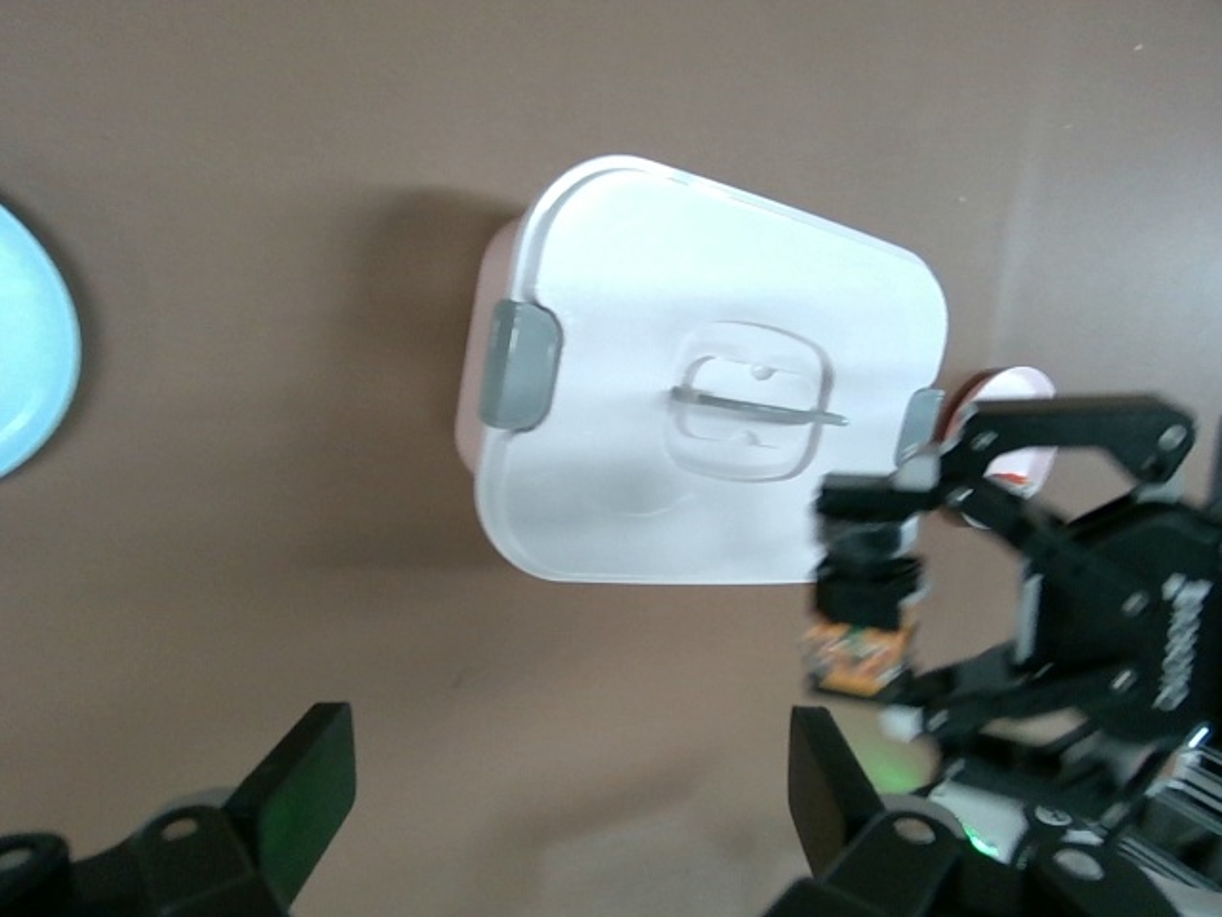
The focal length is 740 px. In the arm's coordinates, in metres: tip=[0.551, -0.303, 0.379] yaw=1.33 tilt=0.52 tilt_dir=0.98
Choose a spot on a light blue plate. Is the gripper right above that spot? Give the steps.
Light blue plate: pixel (41, 333)
Spot straight below the gripper: (329, 435)
Gap right in the picture ~ -0.143 m
Gap up in the picture ~ 0.077 m
Picture right, in the arm's axes = (cos(yaw), sin(yaw)) = (cos(1.33), sin(1.33)) = (0.238, 0.971)
Picture up, in the arm's axes = (-sin(yaw), cos(yaw)) = (-0.971, 0.238)
Move = gap right * picture right + gap up * picture up = -0.143 * (0.238, 0.971) + 0.077 * (-0.971, 0.238) = (-0.109, -0.121) m
Goal = tip + move = (0.551, -0.303) + (-0.109, -0.121) = (0.442, -0.424) m
Length of the move = sqrt((-0.109)**2 + (-0.121)**2) = 0.163 m
Lined up (within 0.02 m)? 0.163 >= 0.02, so no
